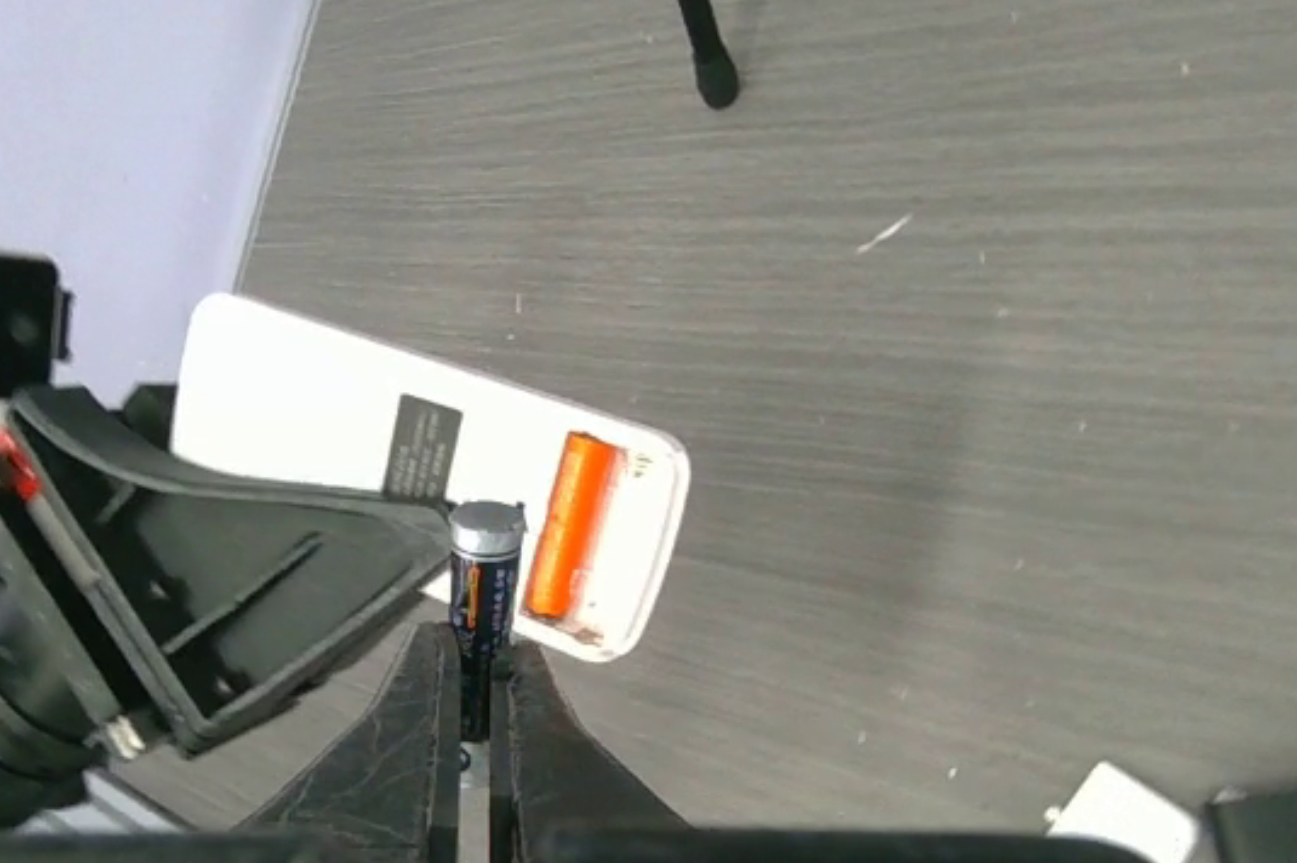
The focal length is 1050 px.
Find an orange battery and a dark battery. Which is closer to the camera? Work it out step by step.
Orange battery: pixel (578, 503), depth ≈ 23.1 cm
Dark battery: pixel (486, 527), depth ≈ 13.2 cm
Depths: 13.2 < 23.1
Answer: dark battery
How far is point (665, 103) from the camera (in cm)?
50.9
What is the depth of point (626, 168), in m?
0.516
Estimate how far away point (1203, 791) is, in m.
0.329
